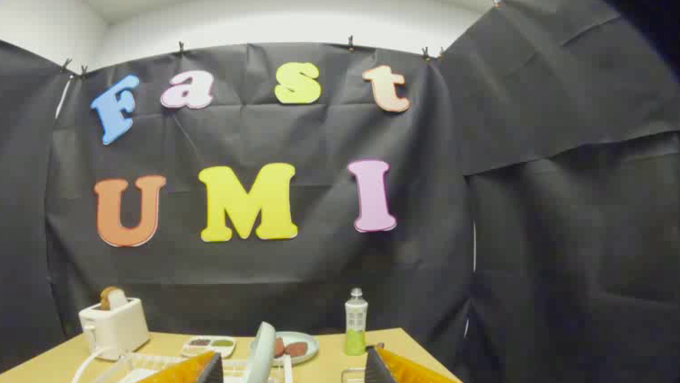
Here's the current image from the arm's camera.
Q1. please estimate depth for point column 348, row 122
Spell it out.
A1. one thousand one hundred five millimetres

Q2. What's the depth of the toaster at column 114, row 325 in this frame? Spell it out.
A2. four hundred eighty millimetres

Q3. Which is nearest the camera out of point column 384, row 166 and the green bottle at column 355, row 322?
A3. the green bottle at column 355, row 322

Q4. So how far away from us is point column 400, row 187 in this picture? Spell it out.
A4. one thousand seventy-two millimetres

Q5. Determine whether point column 189, row 261 is located at a distance greater than 400 millimetres from the camera. Answer yes or no.
A5. yes

Q6. Find which of point column 428, row 181 and point column 187, row 168 lies farther from the camera.
A6. point column 428, row 181

Q7. Point column 328, row 323 — depth? Spell it out.
A7. nine hundred twenty millimetres

